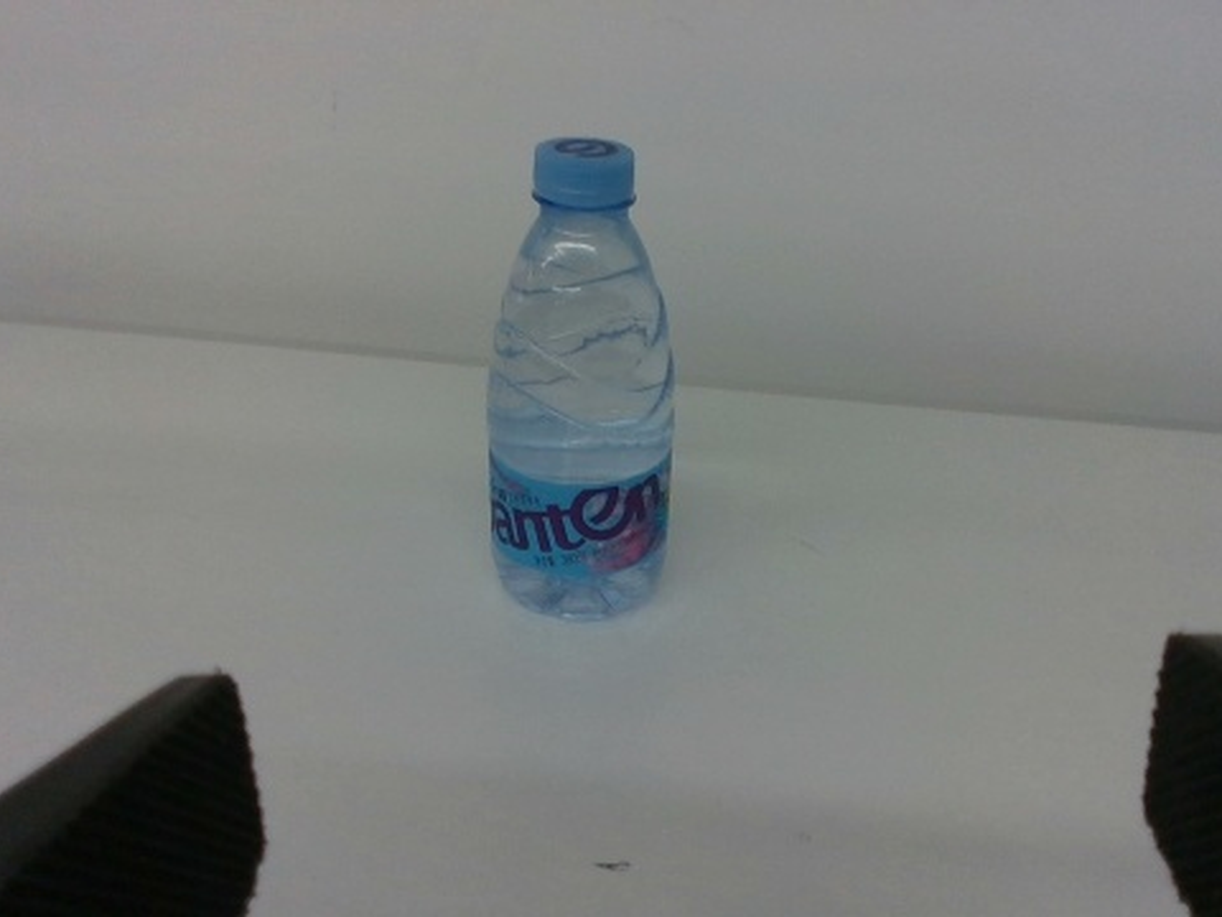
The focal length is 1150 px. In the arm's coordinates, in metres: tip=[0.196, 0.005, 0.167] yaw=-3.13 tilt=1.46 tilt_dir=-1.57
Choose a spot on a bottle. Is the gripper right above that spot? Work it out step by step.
Bottle: pixel (579, 385)
Where the gripper would land: below the image
Offset right in the image ~ -0.026 m
Offset up in the image ~ 0.239 m
Image right, in the arm's axes = (cos(yaw), sin(yaw)) = (cos(-3.13), sin(-3.13)) = (-1.000, -0.012)
Image up, in the arm's axes = (-sin(yaw), cos(yaw)) = (0.012, -1.000)
Move = offset right * image right + offset up * image up = -0.026 * (-1.000, -0.012) + 0.239 * (0.012, -1.000) = (0.029, -0.239) m
Target = tip + move = (0.196, 0.005) + (0.029, -0.239) = (0.225, -0.234) m
Length of the move = sqrt(0.029**2 + (-0.239)**2) = 0.241 m
Lined up (within 0.02 m)? 0.241 >= 0.02, so no
